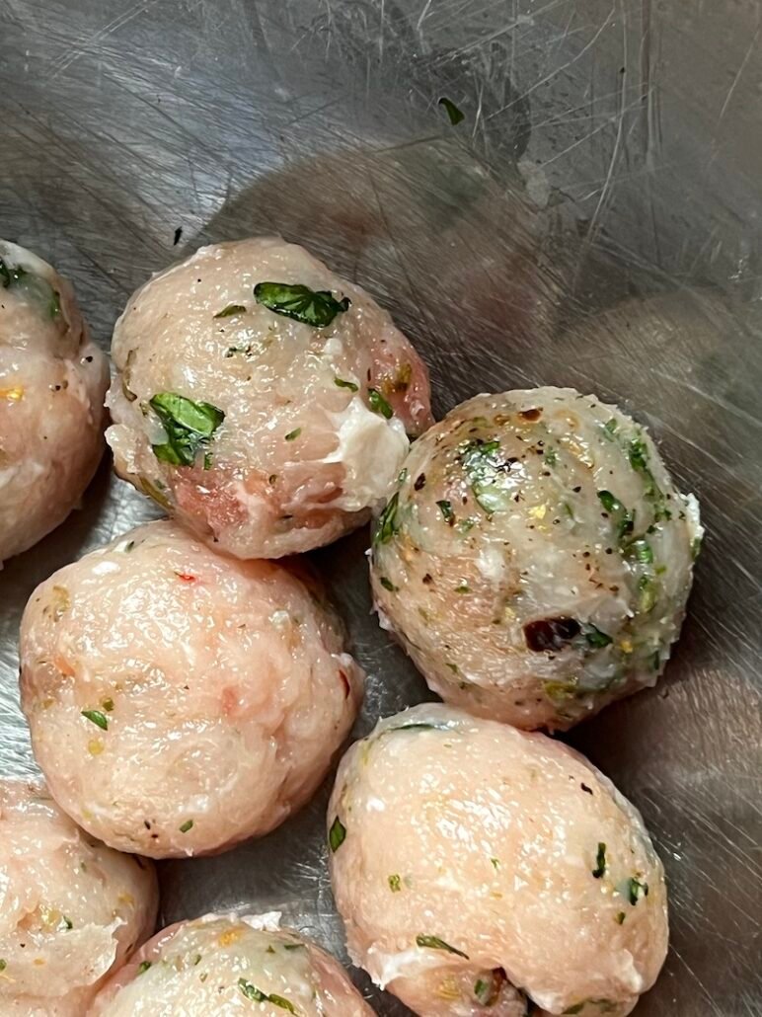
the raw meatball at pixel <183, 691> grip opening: 4cm
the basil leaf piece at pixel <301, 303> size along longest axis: 1cm
